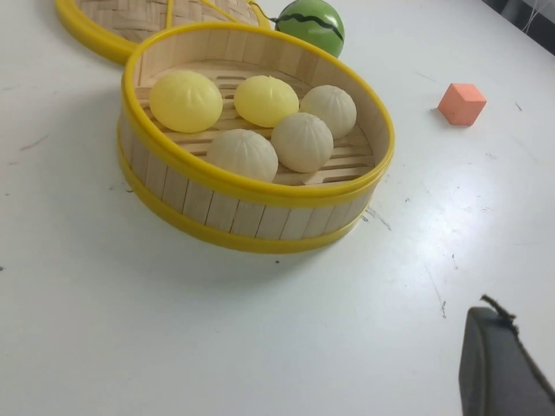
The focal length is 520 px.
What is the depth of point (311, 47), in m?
0.506
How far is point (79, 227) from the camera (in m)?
0.358
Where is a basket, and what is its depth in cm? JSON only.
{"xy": [288, 215], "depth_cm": 37.0}
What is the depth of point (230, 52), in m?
0.497
